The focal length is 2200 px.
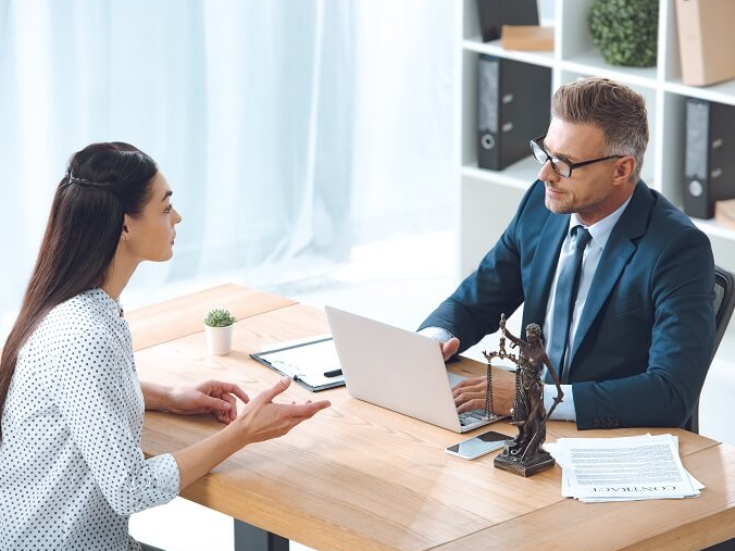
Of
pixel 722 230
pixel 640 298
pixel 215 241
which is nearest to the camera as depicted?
pixel 640 298

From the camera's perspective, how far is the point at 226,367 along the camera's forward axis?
4.43m

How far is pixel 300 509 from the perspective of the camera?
11.5 feet

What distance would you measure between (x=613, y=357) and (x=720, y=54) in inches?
107

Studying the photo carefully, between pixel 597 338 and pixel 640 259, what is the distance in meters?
0.19

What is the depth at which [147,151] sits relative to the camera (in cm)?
779

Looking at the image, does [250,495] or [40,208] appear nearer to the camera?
[250,495]

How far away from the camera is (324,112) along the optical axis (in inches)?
342

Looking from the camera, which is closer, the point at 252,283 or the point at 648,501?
the point at 648,501

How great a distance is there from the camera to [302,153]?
339 inches

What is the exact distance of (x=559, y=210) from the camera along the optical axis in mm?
4377

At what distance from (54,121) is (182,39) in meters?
0.69

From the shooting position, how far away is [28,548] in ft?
12.0

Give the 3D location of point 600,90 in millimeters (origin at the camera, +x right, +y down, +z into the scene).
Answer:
(456, -362, 4318)

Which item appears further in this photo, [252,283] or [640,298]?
[252,283]

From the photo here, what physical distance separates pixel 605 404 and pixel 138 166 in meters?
0.92

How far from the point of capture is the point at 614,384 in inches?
156

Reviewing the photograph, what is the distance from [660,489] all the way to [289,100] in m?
5.10

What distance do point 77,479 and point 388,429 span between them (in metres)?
0.61

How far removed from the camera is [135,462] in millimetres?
3520

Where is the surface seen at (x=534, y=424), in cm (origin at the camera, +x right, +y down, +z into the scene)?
(27, 25, 363)

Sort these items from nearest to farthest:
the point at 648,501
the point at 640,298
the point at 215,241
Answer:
the point at 648,501, the point at 640,298, the point at 215,241

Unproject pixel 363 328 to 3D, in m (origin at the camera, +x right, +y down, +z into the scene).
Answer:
(-0.01, 0.10, 3.96)
